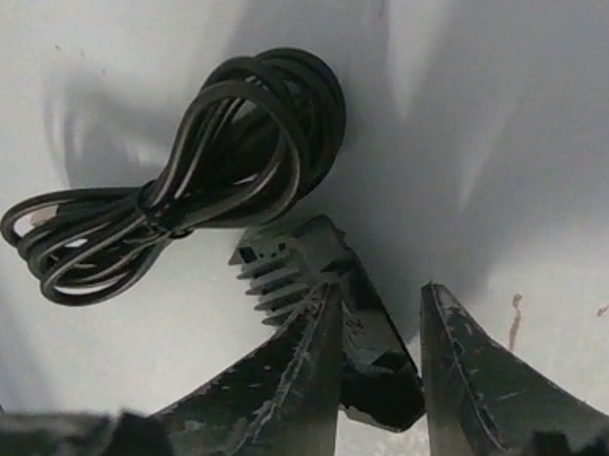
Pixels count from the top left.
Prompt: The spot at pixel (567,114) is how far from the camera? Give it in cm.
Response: 12.4 cm

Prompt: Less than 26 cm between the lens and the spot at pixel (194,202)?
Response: yes

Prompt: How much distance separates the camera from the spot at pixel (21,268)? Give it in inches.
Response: 9.3 in

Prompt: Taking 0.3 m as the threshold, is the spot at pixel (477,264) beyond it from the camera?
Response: no

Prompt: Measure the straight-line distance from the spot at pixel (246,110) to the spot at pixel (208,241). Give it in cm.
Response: 5.0 cm

